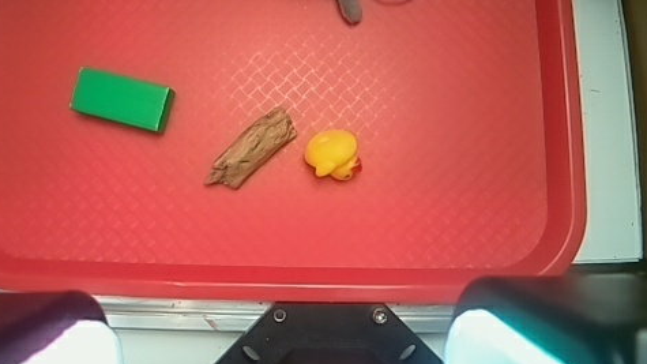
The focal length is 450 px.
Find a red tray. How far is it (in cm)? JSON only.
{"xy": [259, 269], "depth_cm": 29.0}
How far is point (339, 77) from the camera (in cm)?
30.1
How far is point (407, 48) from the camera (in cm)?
30.1
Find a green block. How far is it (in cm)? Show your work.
Location: (124, 100)
Edge pixels: (74, 88), (168, 111)
Size in the image = sqrt((168 - 74)**2 + (111 - 88)**2) = 97 px
Actual size ~ 6.6 cm
Distance = focal length * actual size / size in the image = 450 * 6.6 / 97 = 30.6 cm
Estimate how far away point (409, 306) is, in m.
0.289
